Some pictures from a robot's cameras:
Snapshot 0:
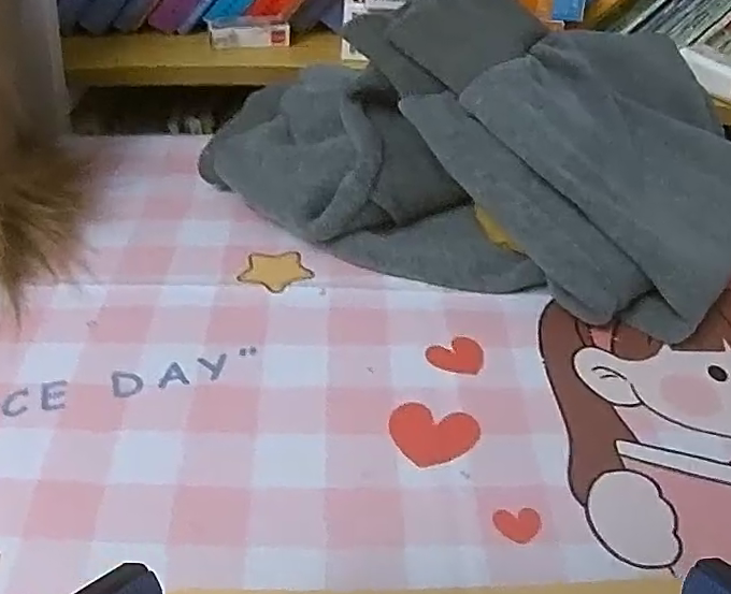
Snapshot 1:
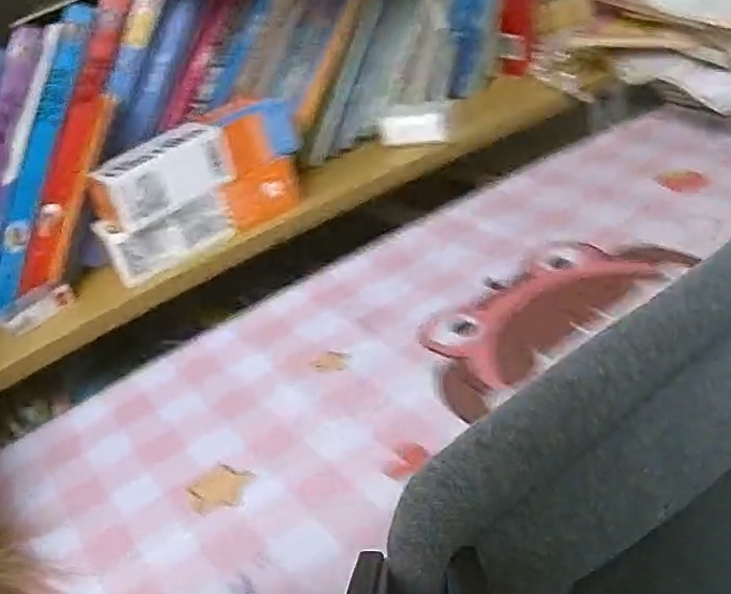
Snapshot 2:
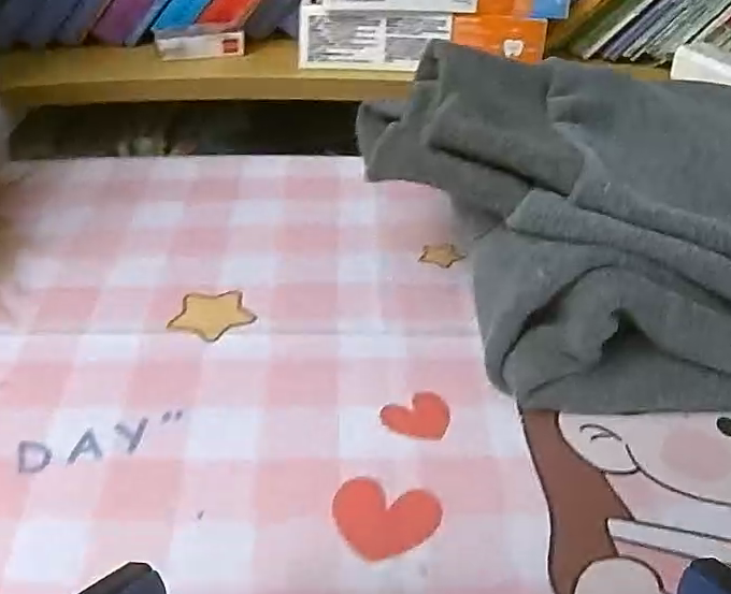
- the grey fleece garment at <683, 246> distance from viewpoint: 25.4 centimetres
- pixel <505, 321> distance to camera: 27.6 centimetres
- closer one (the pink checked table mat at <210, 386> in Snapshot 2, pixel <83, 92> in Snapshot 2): the pink checked table mat at <210, 386> in Snapshot 2
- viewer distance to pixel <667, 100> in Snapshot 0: 46.3 centimetres
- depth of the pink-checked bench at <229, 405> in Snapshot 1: 48.2 centimetres
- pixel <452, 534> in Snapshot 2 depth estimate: 24.0 centimetres
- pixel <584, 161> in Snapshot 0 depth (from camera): 35.6 centimetres
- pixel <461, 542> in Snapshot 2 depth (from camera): 23.7 centimetres
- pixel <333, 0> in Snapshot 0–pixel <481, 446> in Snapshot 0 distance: 37.0 centimetres
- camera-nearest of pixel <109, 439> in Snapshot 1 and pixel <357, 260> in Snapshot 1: pixel <109, 439> in Snapshot 1
